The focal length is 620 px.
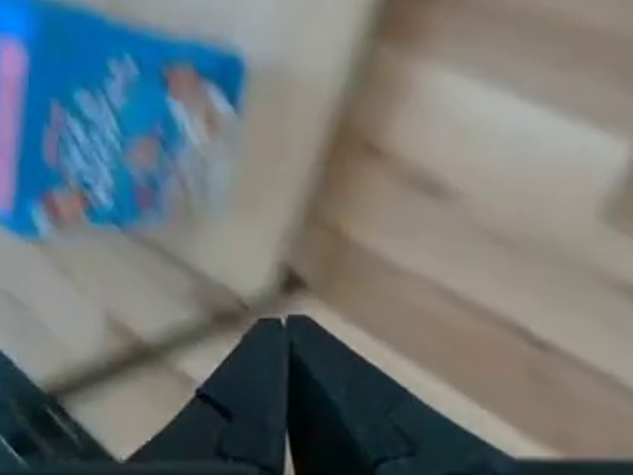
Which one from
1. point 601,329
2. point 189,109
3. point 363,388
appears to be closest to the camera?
point 363,388

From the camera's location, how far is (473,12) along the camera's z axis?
28.1cm

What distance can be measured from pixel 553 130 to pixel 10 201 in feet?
0.711

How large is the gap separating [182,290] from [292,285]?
0.075 m

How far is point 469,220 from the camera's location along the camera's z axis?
0.294m

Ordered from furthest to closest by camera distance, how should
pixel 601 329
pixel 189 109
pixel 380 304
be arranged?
pixel 380 304
pixel 601 329
pixel 189 109

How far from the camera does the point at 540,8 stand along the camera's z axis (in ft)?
0.887

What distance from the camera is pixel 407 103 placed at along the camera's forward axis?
11.71 inches

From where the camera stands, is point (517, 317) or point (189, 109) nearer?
point (189, 109)

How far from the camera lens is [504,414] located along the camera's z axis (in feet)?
0.981

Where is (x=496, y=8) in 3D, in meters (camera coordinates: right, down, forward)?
(0.075, -0.098, 0.277)

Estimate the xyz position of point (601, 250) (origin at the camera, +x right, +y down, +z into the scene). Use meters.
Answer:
(0.115, 0.005, 0.274)

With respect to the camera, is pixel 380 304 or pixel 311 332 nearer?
pixel 311 332

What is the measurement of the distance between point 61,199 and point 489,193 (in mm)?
184

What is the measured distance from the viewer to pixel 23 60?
175mm

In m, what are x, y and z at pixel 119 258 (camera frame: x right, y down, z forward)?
(-0.128, 0.013, 0.386)

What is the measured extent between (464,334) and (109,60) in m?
0.200

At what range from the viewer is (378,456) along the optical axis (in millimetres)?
62

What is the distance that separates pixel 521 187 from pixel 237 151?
126 mm

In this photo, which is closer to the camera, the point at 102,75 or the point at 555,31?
the point at 102,75

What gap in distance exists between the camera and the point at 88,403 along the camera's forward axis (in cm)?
41.6

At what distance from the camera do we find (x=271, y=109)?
27.8 cm

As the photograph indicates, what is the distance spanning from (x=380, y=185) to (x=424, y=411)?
0.241m
